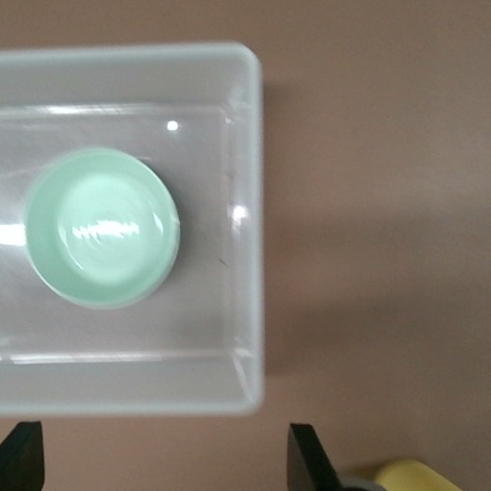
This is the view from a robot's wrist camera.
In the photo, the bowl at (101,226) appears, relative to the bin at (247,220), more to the left.
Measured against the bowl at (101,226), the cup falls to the right in the image.
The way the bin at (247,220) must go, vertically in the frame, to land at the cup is down.
